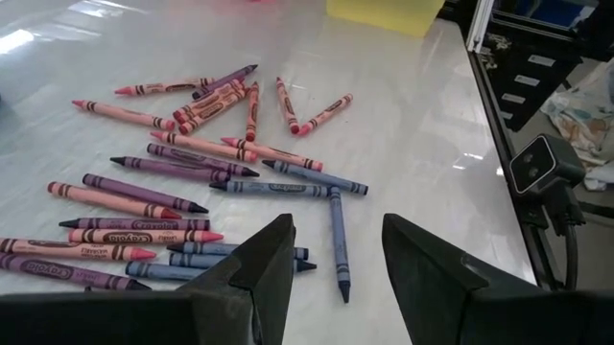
Q1. If someone at the camera is told to take the leftmost of the two, which do they pick, the purple crayon seen at (x=97, y=181) or the blue crayon seen at (x=291, y=169)?
A1. the purple crayon

Q2. Which way would you flick the purple crayon seen at (x=97, y=181), right or left from the camera's view, to widen its gap to the blue crayon seen at (x=291, y=169)?
A2. left

Q3. With the picture turned half a revolution, where would the gripper lie relative to the pink wax crayon seen at (x=132, y=116), left or right?
A3. left

